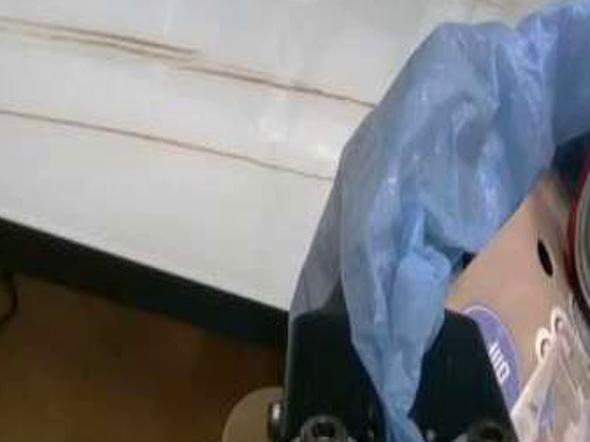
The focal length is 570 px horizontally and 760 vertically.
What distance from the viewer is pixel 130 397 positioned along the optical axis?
1135mm

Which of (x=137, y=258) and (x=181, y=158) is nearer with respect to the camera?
(x=137, y=258)

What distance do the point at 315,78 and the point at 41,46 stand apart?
0.705ft

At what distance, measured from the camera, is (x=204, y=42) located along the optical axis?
18.34 inches

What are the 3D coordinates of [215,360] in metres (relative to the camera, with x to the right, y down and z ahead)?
(-0.177, 0.236, 1.258)

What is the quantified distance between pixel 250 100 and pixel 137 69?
0.271ft

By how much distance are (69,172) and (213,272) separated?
9.2 cm

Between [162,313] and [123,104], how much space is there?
0.11 metres

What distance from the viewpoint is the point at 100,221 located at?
319mm

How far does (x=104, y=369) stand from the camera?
115.0cm

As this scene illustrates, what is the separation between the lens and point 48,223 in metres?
0.30

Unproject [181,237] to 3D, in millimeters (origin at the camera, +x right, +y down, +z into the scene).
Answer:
(-65, 8, 334)

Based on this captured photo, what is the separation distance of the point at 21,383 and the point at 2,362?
0.160 feet

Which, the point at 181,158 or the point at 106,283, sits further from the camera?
the point at 181,158

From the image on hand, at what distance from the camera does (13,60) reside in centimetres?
37.0

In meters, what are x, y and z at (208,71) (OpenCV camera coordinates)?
(-0.065, -0.084, 0.444)

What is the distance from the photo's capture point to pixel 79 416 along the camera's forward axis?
1.07m

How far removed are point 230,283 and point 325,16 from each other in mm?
316

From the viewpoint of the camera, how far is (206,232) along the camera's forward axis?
0.34 metres

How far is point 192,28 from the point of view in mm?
471
